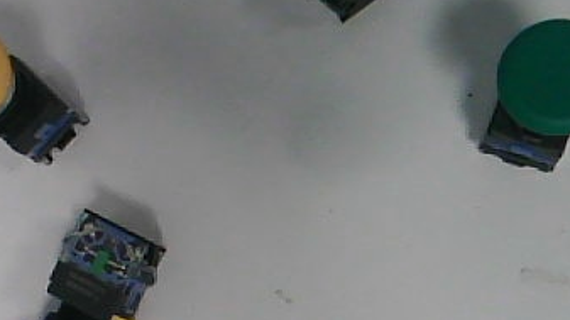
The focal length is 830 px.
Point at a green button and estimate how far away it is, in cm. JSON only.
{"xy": [559, 70], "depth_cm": 27.2}
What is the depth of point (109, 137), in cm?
38.0
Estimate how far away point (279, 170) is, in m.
0.365
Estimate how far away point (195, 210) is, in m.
0.370
